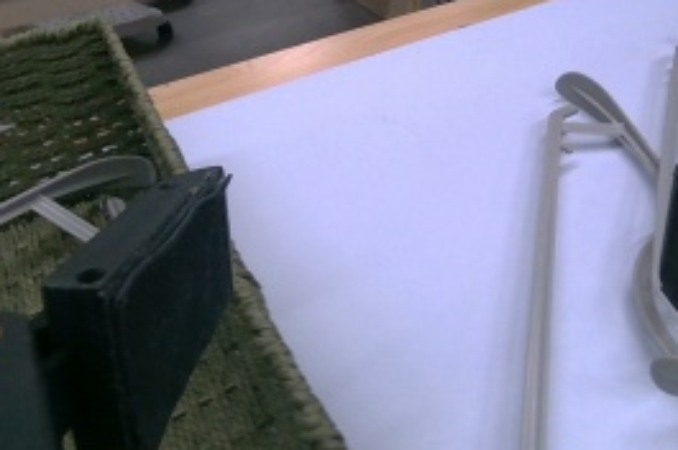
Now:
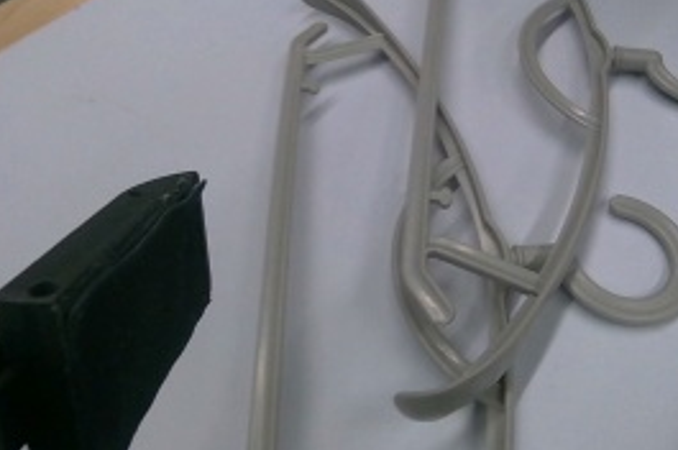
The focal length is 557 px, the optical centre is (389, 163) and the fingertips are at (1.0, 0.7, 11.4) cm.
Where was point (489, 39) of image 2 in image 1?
out of view
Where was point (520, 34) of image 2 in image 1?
out of view
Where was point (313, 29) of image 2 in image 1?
[568, 108]
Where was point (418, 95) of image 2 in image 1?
[659, 172]
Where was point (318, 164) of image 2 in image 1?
[565, 205]
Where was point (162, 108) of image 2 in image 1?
[439, 138]
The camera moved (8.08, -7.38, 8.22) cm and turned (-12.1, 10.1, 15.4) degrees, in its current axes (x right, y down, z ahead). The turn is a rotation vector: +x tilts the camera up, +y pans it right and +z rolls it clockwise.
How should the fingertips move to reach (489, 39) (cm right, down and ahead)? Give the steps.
Same point in image 1: out of view, so can't triangulate
Estimated depth ≈ 34.8 cm
Right of the camera = (x - centre x) · depth / focal length = (489 - 389) · 34.8 / 557 = 6.2 cm
Down from the camera = (y - centre y) · depth / focal length = (39 - 163) · 34.8 / 557 = -7.7 cm
Offset = (right, down, depth) - fingertips = (6.2, -7.7, 34.8) - (1.0, 0.7, 11.4) = (5.2, -8.4, 23.4) cm
Between the fingers? no
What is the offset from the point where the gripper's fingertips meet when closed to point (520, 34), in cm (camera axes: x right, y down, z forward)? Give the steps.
Same point in image 1: out of view, so can't triangulate
Estimated depth ≈ 33.0 cm
Right of the camera = (x - centre x) · depth / focal length = (520 - 389) · 33.0 / 557 = 7.8 cm
Down from the camera = (y - centre y) · depth / focal length = (34 - 163) · 33.0 / 557 = -7.6 cm
Offset = (right, down, depth) - fingertips = (7.8, -7.6, 33.0) - (1.0, 0.7, 11.4) = (6.8, -8.3, 21.6) cm
Between the fingers? no
